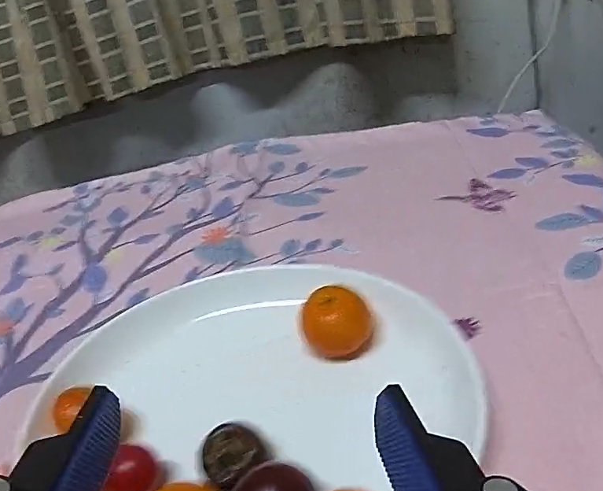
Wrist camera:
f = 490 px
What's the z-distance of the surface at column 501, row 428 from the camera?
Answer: about 22.5 centimetres
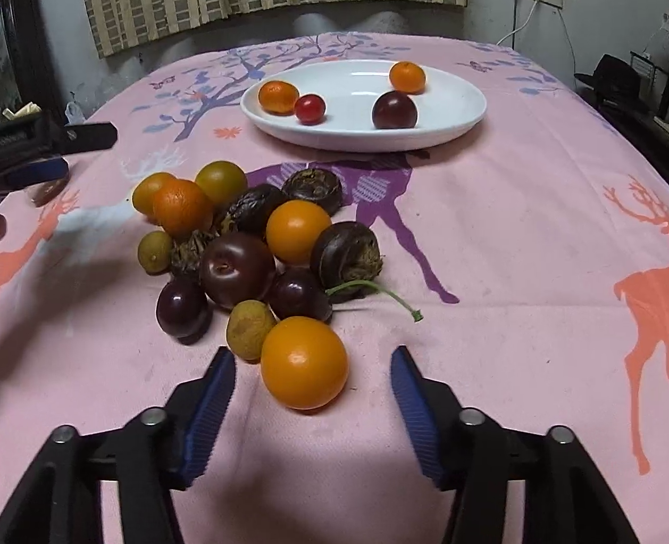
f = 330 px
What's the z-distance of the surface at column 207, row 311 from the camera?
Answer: about 16.7 centimetres
